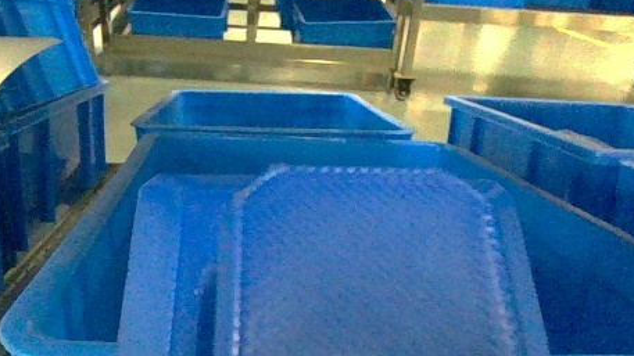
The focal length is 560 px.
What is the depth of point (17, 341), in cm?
18.9
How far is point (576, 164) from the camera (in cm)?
61.7
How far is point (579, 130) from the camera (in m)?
1.02
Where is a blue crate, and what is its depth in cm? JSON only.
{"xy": [187, 112], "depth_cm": 100.9}
